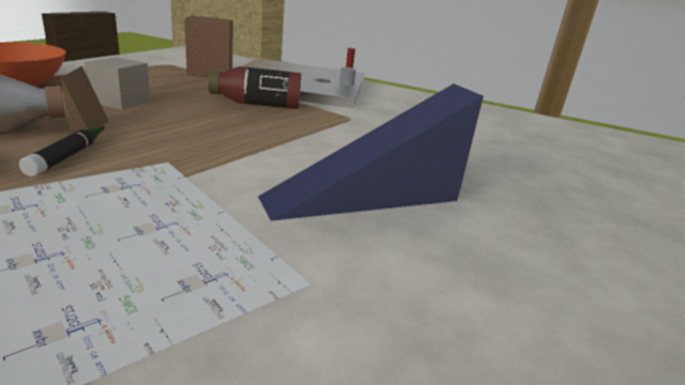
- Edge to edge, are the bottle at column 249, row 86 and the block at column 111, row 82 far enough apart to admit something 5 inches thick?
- No
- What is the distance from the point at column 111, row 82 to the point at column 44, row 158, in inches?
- 7 inches
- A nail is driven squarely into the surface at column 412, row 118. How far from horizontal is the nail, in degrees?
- 61 degrees
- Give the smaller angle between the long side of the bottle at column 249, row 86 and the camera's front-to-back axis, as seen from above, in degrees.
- 85 degrees
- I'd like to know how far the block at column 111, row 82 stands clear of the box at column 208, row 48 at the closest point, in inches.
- 6 inches
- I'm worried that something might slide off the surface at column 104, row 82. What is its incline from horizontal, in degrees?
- 90 degrees
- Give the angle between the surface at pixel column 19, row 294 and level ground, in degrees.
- 0 degrees
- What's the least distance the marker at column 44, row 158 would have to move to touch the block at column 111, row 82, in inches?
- 3 inches
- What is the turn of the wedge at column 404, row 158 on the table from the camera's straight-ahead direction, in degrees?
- 64 degrees
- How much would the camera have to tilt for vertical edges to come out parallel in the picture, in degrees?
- 26 degrees
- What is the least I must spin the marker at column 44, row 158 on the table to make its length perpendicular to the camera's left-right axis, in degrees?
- 1 degree
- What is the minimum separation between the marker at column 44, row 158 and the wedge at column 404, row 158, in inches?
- 7 inches
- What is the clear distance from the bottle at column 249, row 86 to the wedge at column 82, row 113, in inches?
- 5 inches
